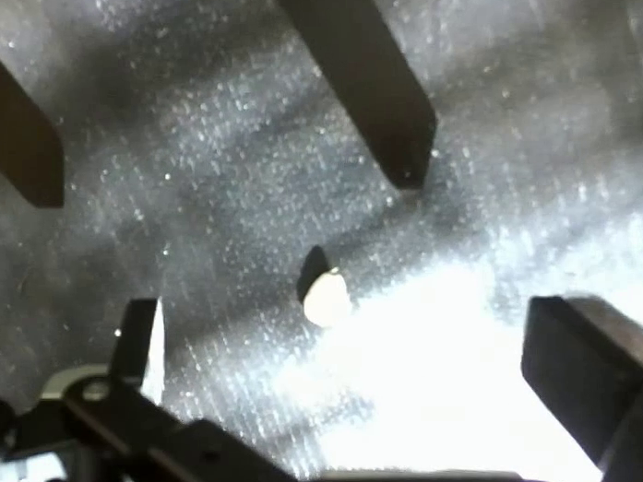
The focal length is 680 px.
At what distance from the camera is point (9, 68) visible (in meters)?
0.144

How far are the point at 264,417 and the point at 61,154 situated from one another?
95 mm

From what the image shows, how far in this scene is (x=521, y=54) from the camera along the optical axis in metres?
0.166

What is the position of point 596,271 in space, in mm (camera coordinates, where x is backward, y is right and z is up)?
(-195, 72, -8)

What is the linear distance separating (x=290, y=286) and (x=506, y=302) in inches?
2.35

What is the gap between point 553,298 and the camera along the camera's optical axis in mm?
162

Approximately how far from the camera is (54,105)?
14.9 cm

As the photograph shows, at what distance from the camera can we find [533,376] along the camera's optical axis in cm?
16.6

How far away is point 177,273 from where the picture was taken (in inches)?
6.79

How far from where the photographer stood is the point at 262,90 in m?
0.158

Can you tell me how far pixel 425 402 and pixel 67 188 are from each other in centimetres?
11.8

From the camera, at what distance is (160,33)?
0.148 metres

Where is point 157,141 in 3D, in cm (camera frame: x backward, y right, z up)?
(-15.8, -3.9, 2.4)

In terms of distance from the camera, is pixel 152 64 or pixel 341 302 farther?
pixel 341 302

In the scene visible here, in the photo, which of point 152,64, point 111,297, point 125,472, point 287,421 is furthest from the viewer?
point 287,421

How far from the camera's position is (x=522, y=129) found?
6.84 inches

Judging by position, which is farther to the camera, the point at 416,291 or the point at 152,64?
the point at 416,291

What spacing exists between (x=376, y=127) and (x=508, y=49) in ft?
0.112

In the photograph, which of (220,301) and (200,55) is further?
(220,301)

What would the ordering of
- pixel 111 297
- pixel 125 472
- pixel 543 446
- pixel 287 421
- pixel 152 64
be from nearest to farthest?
1. pixel 125 472
2. pixel 152 64
3. pixel 111 297
4. pixel 287 421
5. pixel 543 446

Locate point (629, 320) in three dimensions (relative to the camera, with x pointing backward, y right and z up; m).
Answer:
(-0.204, 0.084, -0.022)

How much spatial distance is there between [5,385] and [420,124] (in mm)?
130

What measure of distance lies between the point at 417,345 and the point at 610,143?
2.78 inches
